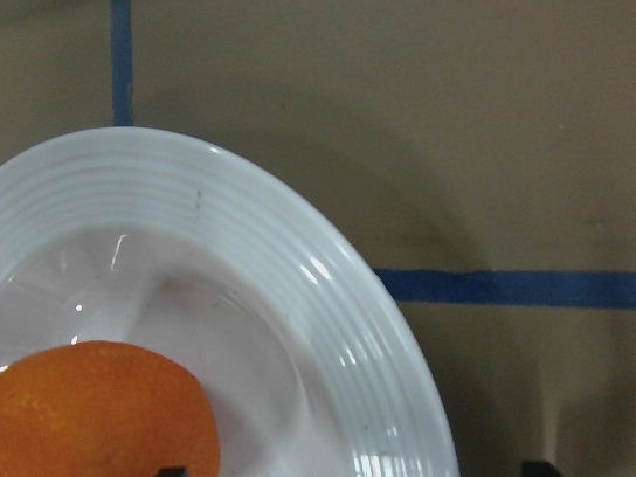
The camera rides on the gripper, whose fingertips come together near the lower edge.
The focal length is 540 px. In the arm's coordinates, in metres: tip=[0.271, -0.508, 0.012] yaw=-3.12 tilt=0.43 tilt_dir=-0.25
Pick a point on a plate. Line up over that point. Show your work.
Plate: pixel (143, 236)
Spot straight below the gripper: (351, 476)
Error right in the image ≈ -0.063 m
Error up in the image ≈ 0.072 m
Image right, in the arm's axes = (cos(yaw), sin(yaw)) = (cos(-3.12), sin(-3.12)) = (-1.000, -0.022)
Image up, in the arm's axes = (-sin(yaw), cos(yaw)) = (0.022, -1.000)
Move = error right × image right + error up × image up = -0.063 × (-1.000, -0.022) + 0.072 × (0.022, -1.000) = (0.065, -0.071) m
Goal = tip + move = (0.271, -0.508) + (0.065, -0.071) = (0.336, -0.579) m
Distance to move = √(0.065² + (-0.071)²) = 0.096 m
Lined up before the move (within 0.02 m)? 0.096 ≥ 0.02, so no
